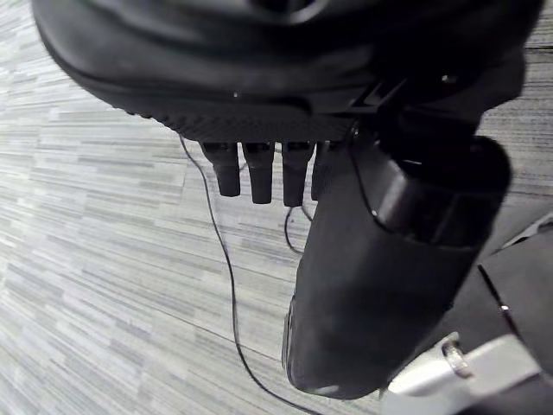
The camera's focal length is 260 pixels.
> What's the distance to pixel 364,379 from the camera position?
10.4 centimeters.
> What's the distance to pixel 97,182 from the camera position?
101.0 centimeters.
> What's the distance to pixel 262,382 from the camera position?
64.5 centimeters.
